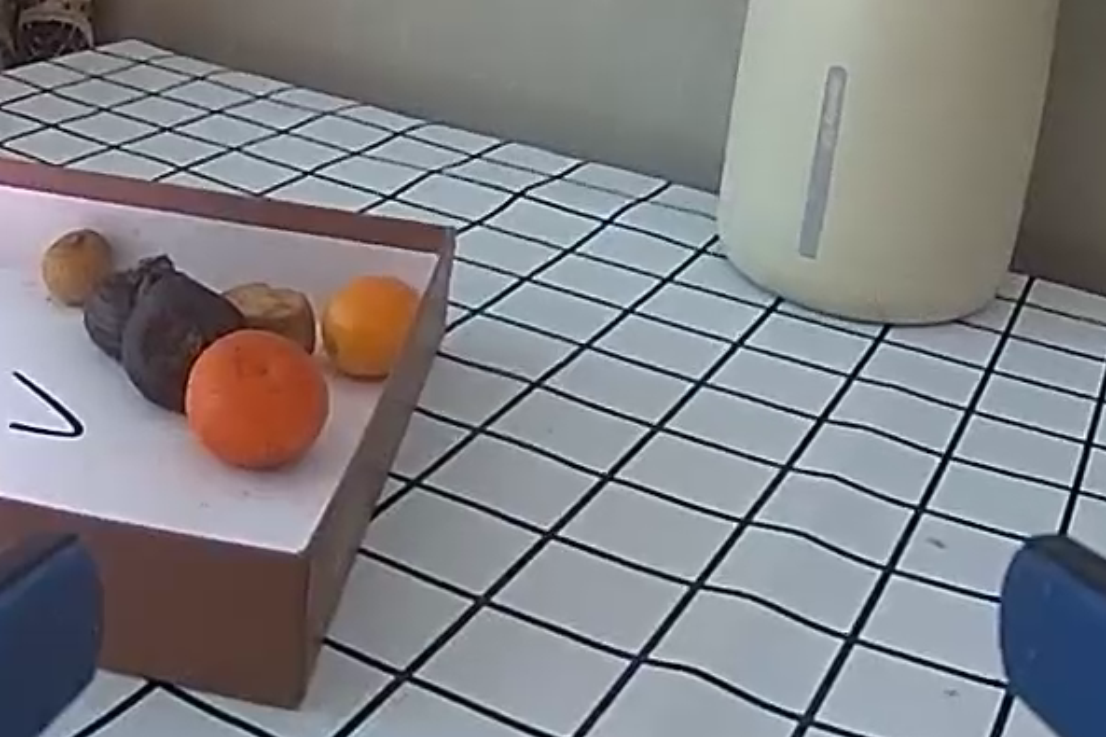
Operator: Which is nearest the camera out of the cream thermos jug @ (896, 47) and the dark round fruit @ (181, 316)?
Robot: The dark round fruit.
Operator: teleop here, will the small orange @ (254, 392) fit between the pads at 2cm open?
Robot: No.
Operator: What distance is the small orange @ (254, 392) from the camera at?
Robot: 0.410m.
